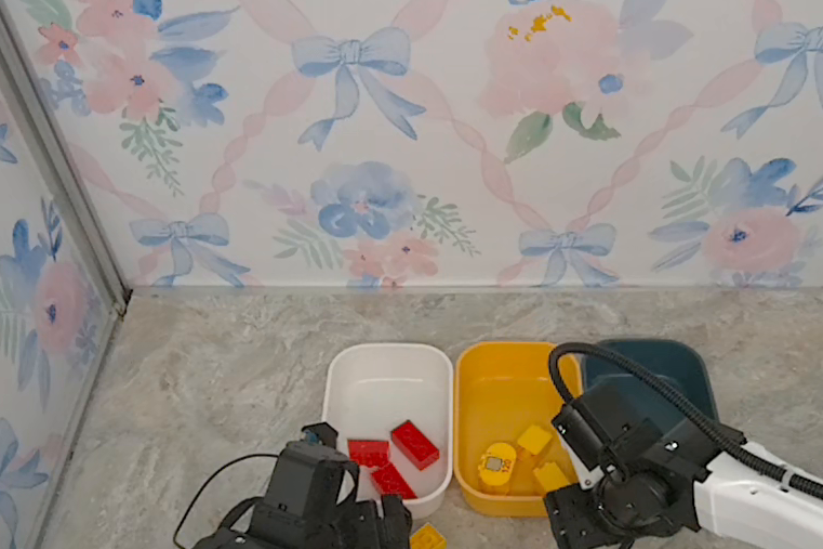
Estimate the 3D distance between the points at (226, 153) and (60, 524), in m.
0.520
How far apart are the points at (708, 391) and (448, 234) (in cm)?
43.7
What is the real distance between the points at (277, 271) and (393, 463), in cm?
39.7
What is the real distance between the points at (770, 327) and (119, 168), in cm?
95.6
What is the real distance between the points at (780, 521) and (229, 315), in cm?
87.6
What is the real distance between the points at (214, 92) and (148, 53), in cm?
8.5
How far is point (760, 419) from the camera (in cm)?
108.9
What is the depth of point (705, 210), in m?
1.163
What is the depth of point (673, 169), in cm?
110.8
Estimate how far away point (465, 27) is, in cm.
95.8
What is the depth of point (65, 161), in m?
1.068
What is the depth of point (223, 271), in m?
1.243
